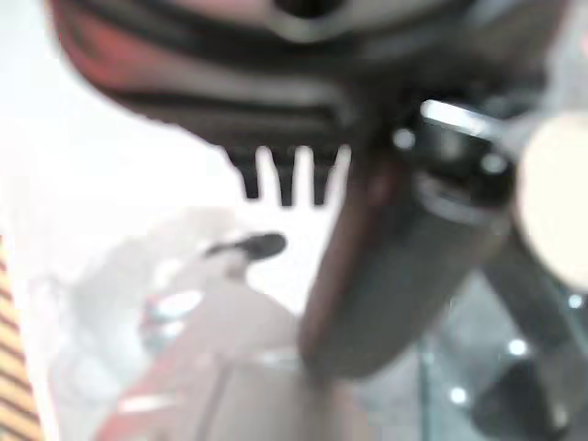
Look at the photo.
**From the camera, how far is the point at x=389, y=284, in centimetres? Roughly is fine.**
7 centimetres

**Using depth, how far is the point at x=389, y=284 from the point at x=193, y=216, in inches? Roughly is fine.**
24 inches

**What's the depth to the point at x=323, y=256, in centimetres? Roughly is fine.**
9 centimetres

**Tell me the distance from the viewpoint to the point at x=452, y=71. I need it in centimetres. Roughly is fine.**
5 centimetres

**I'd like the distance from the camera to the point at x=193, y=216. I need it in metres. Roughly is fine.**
0.62 metres

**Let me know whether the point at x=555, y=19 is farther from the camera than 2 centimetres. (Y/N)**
Y

